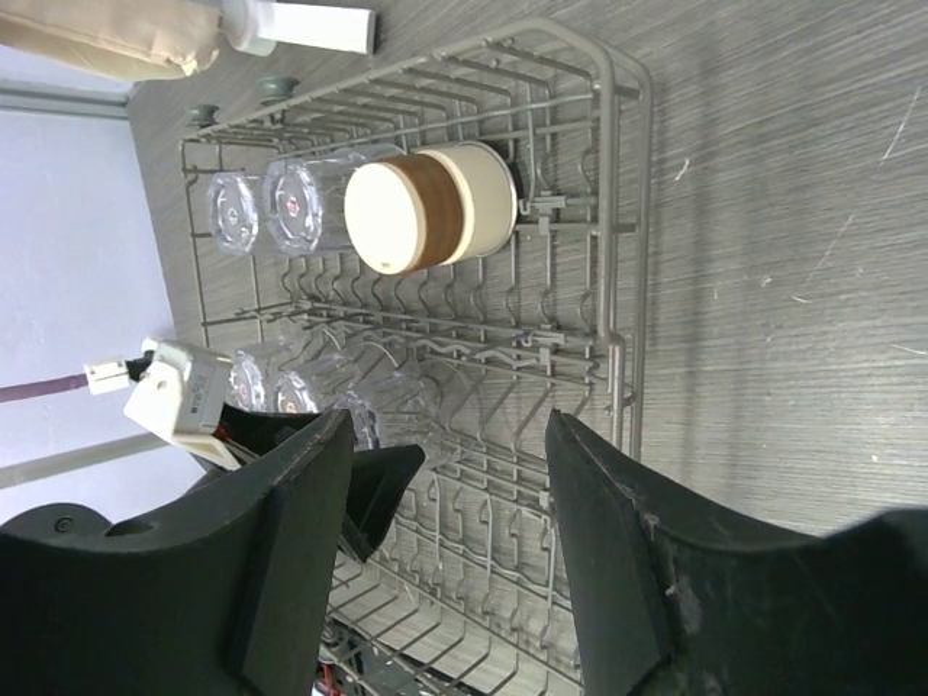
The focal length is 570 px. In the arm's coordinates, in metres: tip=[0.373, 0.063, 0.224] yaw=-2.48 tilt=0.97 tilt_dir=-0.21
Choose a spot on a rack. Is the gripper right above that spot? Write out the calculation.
Rack: at (524, 332)
Where the gripper would land: (725, 333)
Offset right in the image ~ -0.126 m
Offset up in the image ~ -0.012 m
Image right, in the arm's axes = (cos(yaw), sin(yaw)) = (cos(-2.48), sin(-2.48)) = (-0.789, -0.614)
Image up, in the arm's axes = (-sin(yaw), cos(yaw)) = (0.614, -0.789)
Move = offset right * image right + offset up * image up = -0.126 * (-0.789, -0.614) + (-0.012) * (0.614, -0.789) = (0.092, 0.087) m
New position = tip + move = (0.373, 0.063) + (0.092, 0.087) = (0.465, 0.150) m
Length of the move = sqrt(0.092**2 + 0.087**2) = 0.127 m
Lined up (within 0.02 m)? 0.127 >= 0.02, so no
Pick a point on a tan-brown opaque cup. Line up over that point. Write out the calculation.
Tan-brown opaque cup: at (403, 210)
Where the gripper would land: (725, 333)
Offset right in the image ~ -0.143 m
Offset up in the image ~ 0.064 m
Image right, in the arm's axes = (cos(yaw), sin(yaw)) = (cos(-2.48), sin(-2.48)) = (-0.789, -0.614)
Image up, in the arm's axes = (-sin(yaw), cos(yaw)) = (0.614, -0.789)
Move = offset right * image right + offset up * image up = -0.143 * (-0.789, -0.614) + 0.064 * (0.614, -0.789) = (0.152, 0.037) m
New position = tip + move = (0.373, 0.063) + (0.152, 0.037) = (0.525, 0.100) m
Length of the move = sqrt(0.152**2 + 0.037**2) = 0.156 m
Already lined up (within 0.02 m)? 0.156 >= 0.02, so no
